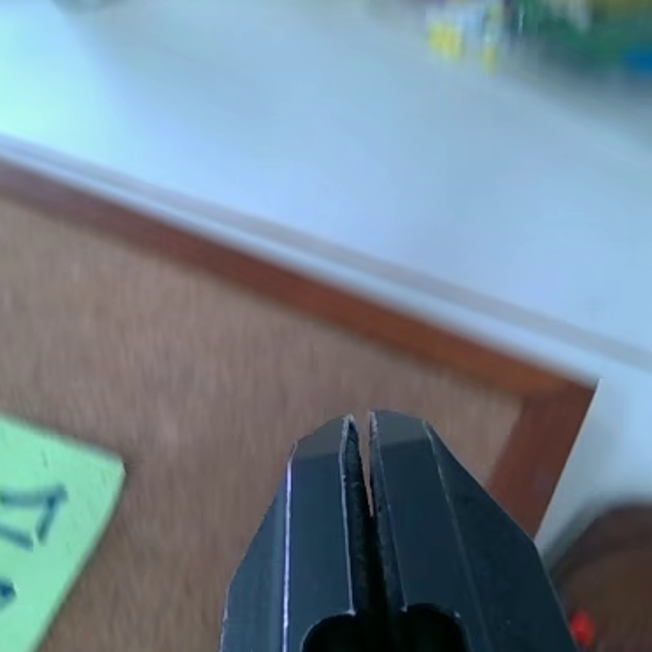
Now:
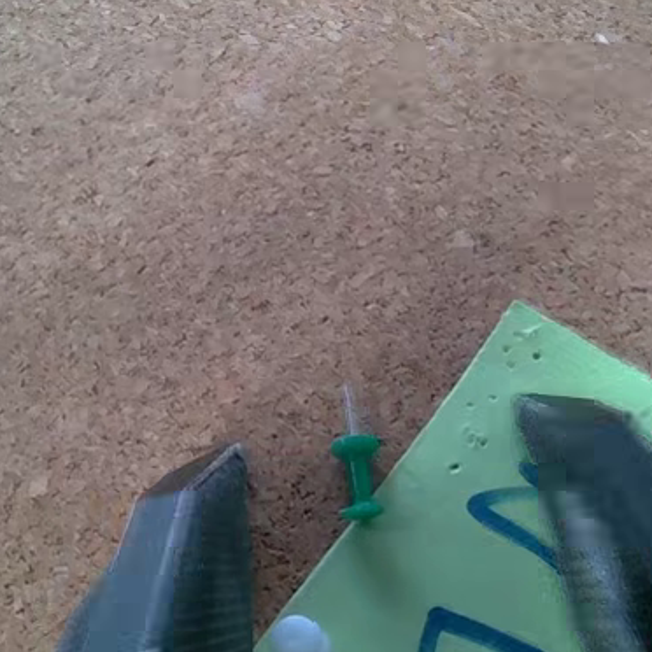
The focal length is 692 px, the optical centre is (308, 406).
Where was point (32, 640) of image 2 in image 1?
out of view
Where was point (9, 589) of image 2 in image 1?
out of view
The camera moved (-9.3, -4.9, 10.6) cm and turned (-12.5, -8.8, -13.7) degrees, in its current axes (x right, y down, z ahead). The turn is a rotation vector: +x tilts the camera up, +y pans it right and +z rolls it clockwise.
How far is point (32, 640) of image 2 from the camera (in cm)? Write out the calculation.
In image 1: out of view, so can't triangulate
Estimated depth: about 10.7 cm
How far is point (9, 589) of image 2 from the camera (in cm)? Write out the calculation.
In image 1: out of view, so can't triangulate
Estimated depth: about 11.0 cm
